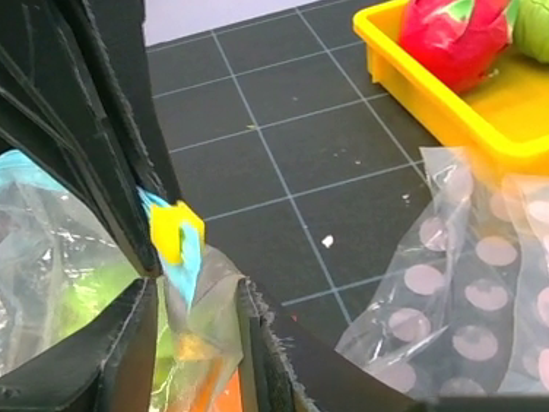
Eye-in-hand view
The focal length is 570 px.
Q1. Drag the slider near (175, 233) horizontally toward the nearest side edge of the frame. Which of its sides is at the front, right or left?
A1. Left.

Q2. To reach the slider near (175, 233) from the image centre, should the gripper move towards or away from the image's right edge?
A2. Away from.

